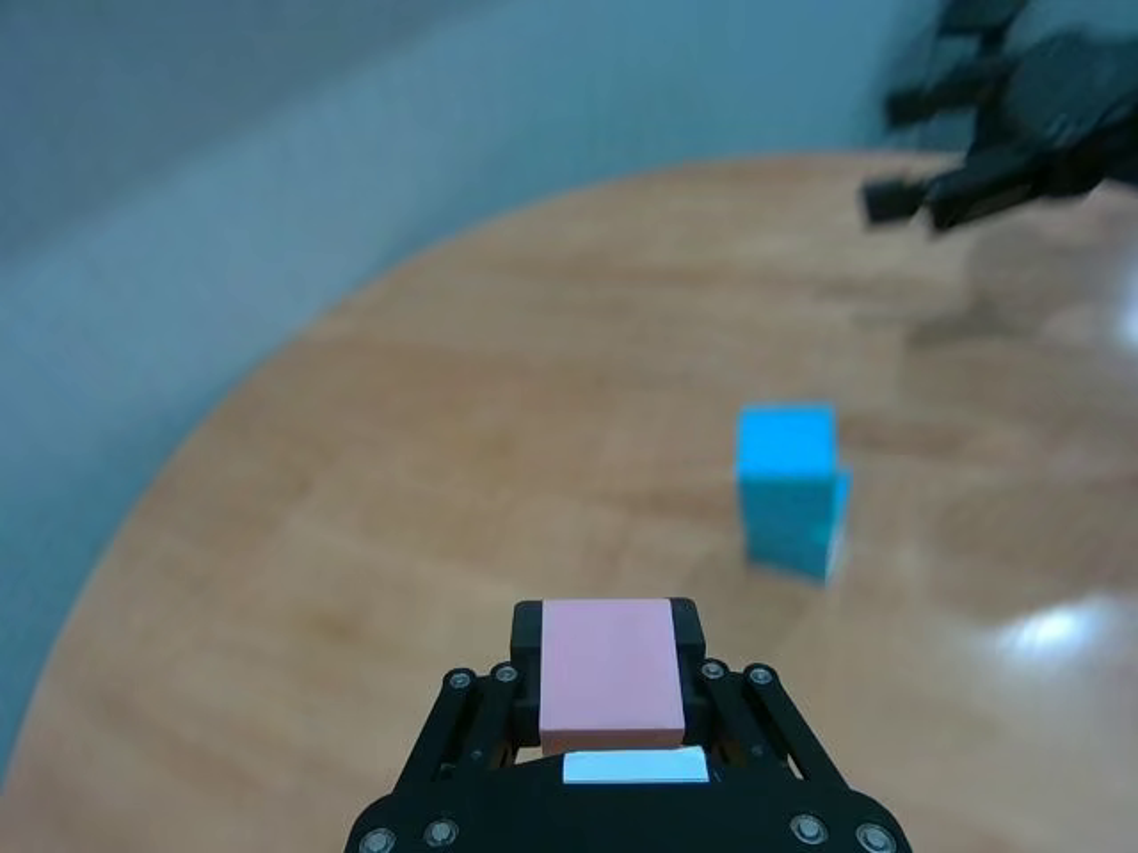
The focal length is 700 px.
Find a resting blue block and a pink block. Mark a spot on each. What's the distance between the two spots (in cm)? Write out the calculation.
Resting blue block: at (792, 480), depth: about 21.9 cm
Pink block: at (610, 670), depth: about 14.2 cm
Gap across the image: about 7.1 cm
Depth gap = 21.9 - 14.2 = 7.7 cm
Distance = sqrt(gap across the image^2 + depth gap^2) = sqrt(7.1^2 + 7.7^2) = 10.5 cm
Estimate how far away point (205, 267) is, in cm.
40.4
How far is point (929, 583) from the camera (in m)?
0.245
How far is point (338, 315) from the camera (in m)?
0.464
